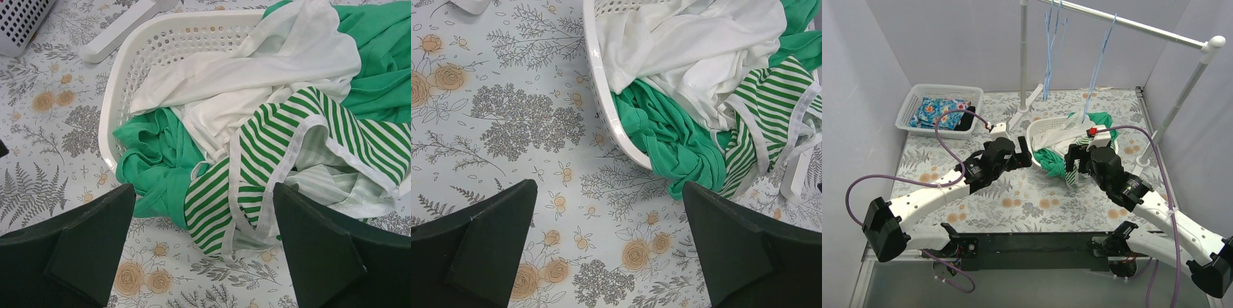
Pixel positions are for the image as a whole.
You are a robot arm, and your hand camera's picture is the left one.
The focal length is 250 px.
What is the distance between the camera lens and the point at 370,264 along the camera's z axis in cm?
6.1

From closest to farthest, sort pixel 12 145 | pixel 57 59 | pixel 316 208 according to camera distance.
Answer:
pixel 316 208 < pixel 12 145 < pixel 57 59

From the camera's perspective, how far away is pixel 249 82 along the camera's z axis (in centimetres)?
28.8

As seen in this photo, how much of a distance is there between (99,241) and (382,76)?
1.015 ft

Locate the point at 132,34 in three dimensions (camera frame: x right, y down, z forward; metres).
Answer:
(-0.098, -0.164, 0.335)

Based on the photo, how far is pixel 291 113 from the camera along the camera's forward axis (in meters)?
0.226

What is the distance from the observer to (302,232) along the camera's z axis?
104 mm

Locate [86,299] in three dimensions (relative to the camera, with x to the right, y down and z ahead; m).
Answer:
(-0.043, 0.052, 0.090)

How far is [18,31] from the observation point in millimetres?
437

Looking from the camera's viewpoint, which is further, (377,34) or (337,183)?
(377,34)

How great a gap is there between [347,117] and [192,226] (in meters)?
0.183

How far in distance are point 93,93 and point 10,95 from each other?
160 mm

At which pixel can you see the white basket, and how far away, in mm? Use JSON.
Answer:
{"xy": [122, 83], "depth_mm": 326}

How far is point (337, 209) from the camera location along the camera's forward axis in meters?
0.209

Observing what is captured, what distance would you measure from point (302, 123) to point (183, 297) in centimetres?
25.0

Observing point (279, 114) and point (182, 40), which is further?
point (182, 40)

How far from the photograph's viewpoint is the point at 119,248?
12.4cm

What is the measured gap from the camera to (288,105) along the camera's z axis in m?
0.235
